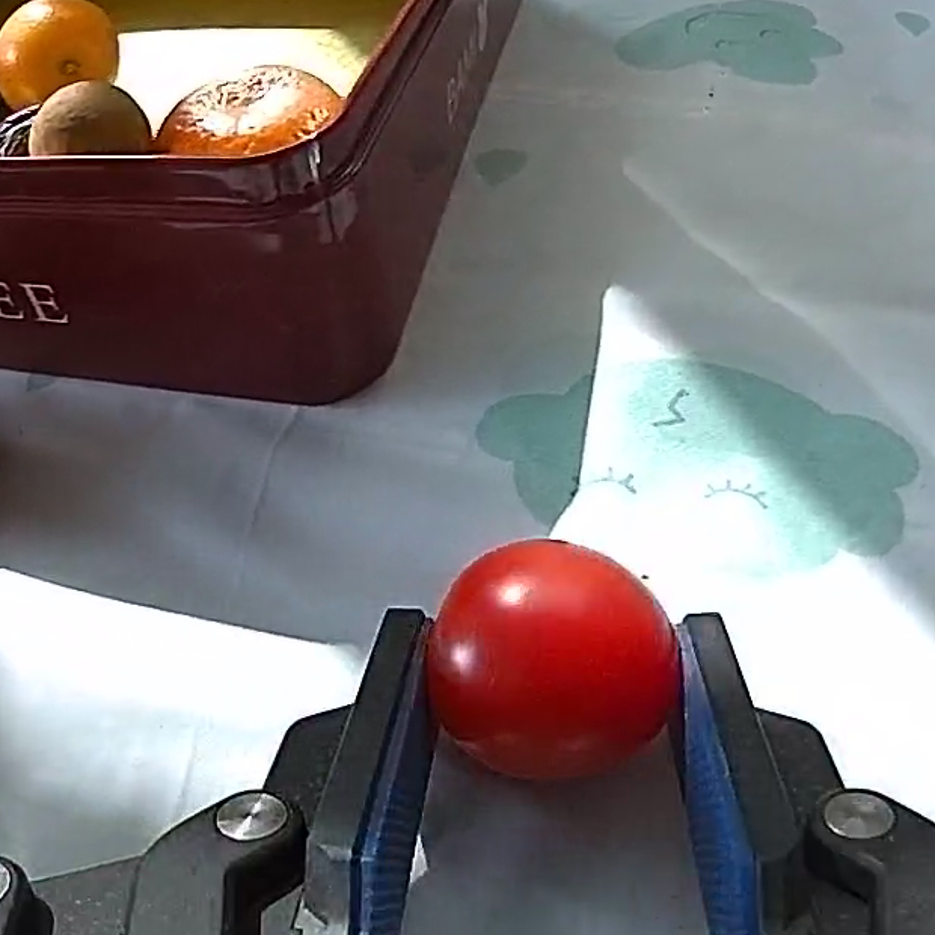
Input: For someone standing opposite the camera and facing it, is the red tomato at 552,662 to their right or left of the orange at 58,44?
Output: Left
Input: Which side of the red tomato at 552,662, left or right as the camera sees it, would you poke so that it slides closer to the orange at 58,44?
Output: Right
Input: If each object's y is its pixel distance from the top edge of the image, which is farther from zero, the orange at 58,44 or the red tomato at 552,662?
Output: The red tomato
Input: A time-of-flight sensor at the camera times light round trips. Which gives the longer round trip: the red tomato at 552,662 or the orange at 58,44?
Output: The orange
